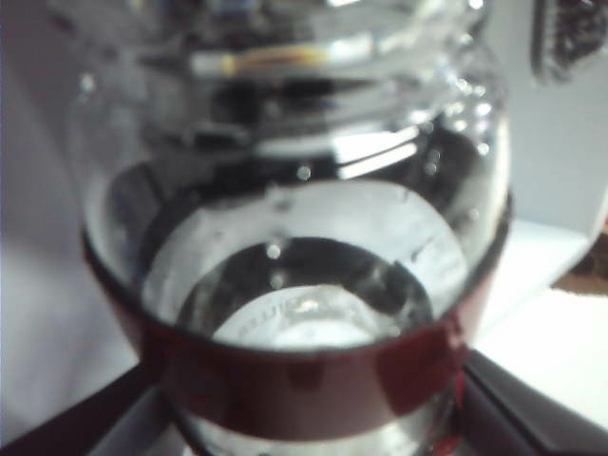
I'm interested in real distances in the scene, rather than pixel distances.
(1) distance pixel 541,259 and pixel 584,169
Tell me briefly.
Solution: Straight-line distance, pixel 541,259 to pixel 584,169: 5.0 centimetres.
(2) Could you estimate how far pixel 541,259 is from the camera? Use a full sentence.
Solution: The estimated depth of pixel 541,259 from the camera is 22.3 centimetres.
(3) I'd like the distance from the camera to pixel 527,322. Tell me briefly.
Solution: The distance between the lens and pixel 527,322 is 22.5 centimetres.
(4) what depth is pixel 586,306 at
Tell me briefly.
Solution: From the lens, pixel 586,306 is about 22.5 centimetres away.
